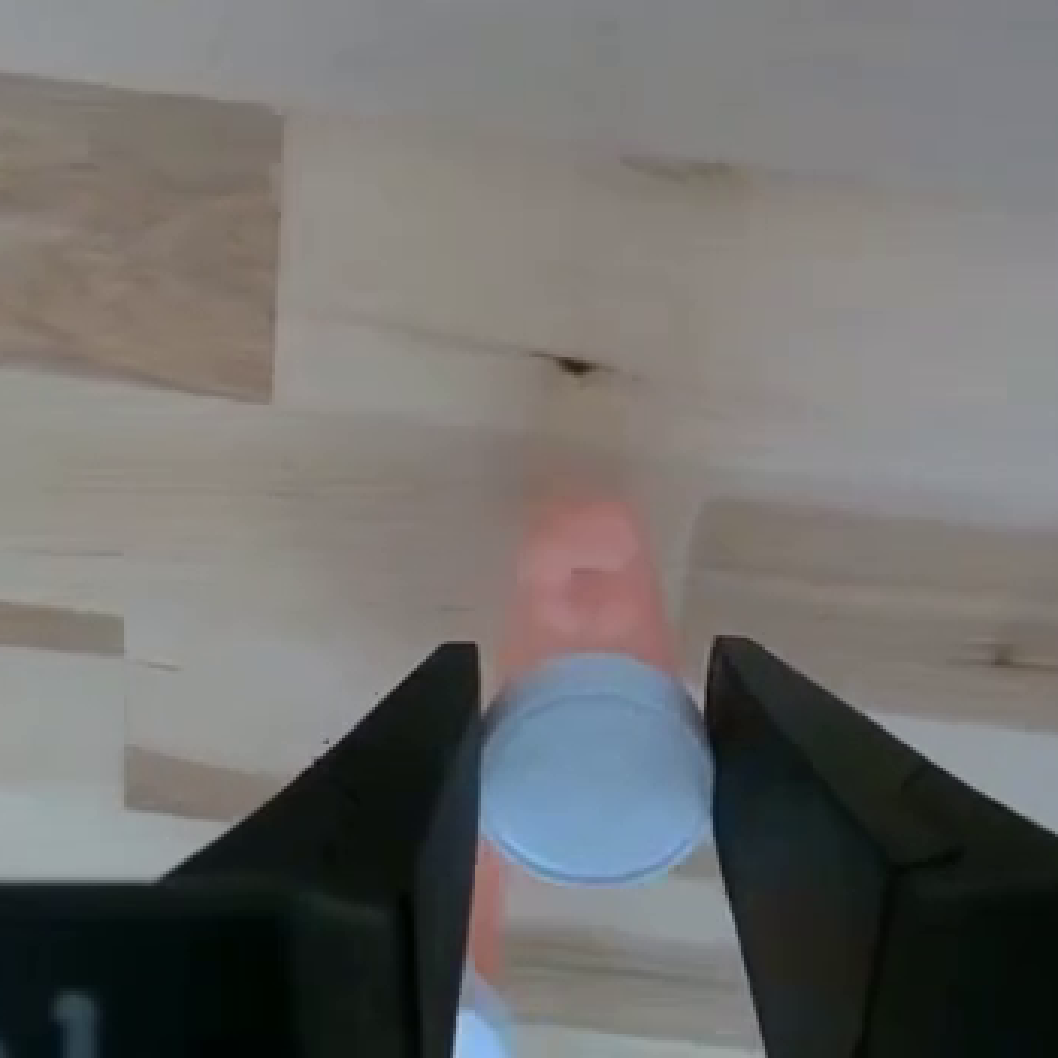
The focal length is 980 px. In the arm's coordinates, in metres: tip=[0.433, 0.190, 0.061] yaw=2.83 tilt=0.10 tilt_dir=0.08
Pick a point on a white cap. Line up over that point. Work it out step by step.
White cap: at (600, 772)
Going straight down, the gripper lands at: (578, 687)
Offset right in the picture ≈ 0.002 m
Offset up in the picture ≈ 0.000 m
Picture right, in the arm's axes = (cos(yaw), sin(yaw)) = (cos(2.83), sin(2.83)) = (-0.952, 0.307)
Picture up, in the arm's axes = (-sin(yaw), cos(yaw)) = (-0.307, -0.952)
Move = offset right · picture right + offset up · picture up = 0.002 · (-0.952, 0.307) + 0.000 · (-0.307, -0.952) = (-0.002, 0.001) m
New position = tip + move = (0.433, 0.190) + (-0.002, 0.001) = (0.431, 0.191) m
Distance to move = √((-0.002)² + 0.001²) = 0.002 m
Lined up before the move (within 0.02 m)? 0.002 < 0.02, so yes
